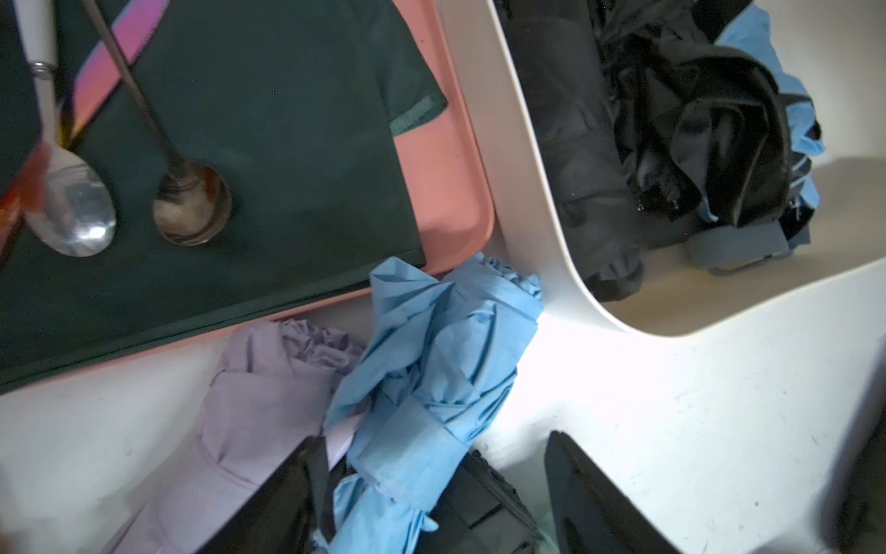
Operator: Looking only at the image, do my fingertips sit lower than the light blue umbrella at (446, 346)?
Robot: yes
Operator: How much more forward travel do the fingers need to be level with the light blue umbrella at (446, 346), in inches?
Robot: 1.7 inches
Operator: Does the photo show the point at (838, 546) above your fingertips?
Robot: no
